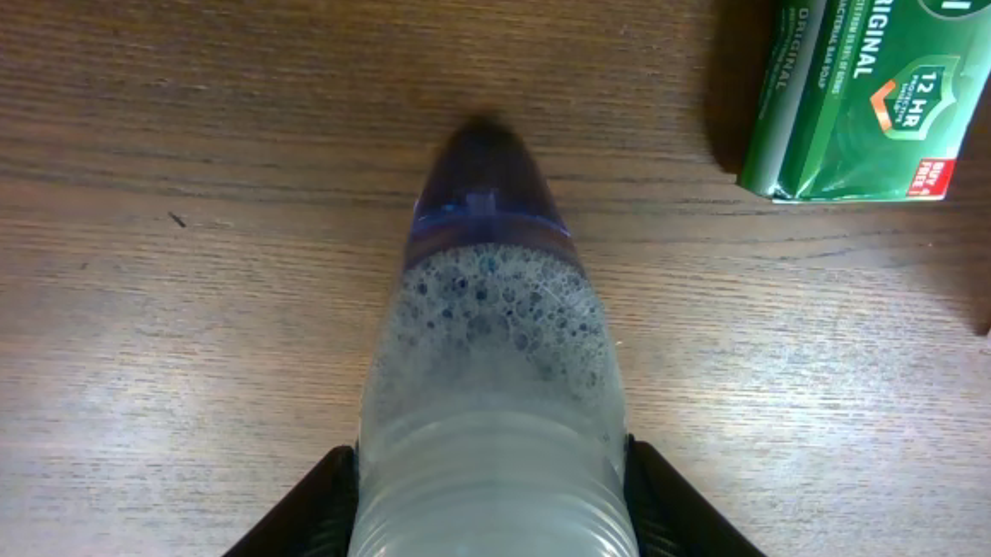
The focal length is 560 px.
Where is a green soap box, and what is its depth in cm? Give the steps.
Location: (872, 79)
Edge pixels: (773, 53), (977, 104)
Size in pixels = √((977 - 773)² + (104 - 53)²) = 210 px
Real size ≈ 5.4 cm
Distance from the camera = focal length × real size / size in pixels = 560 × 5.4 / 210 = 14.4 cm
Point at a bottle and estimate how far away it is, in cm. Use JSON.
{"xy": [492, 313], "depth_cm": 8.6}
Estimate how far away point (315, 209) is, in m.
0.180
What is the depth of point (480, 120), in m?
0.170
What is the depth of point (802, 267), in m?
0.195
